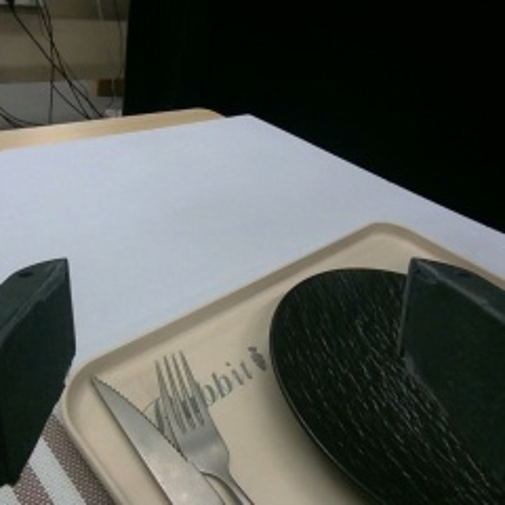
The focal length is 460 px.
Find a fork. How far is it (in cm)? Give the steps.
Location: (198, 436)
Edge pixels: (177, 444), (215, 426)
Size in pixels = √((215 − 177)² + (444 − 426)²) = 42 px
Actual size ≈ 2.3 cm
Distance from the camera = focal length × actual size / size in pixels = 460 × 2.3 / 42 = 25.2 cm
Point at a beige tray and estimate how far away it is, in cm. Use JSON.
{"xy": [285, 472], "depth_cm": 23.3}
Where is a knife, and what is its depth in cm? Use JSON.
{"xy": [182, 482], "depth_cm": 21.8}
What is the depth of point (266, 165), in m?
0.575
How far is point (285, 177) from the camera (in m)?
0.552
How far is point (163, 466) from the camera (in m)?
0.222
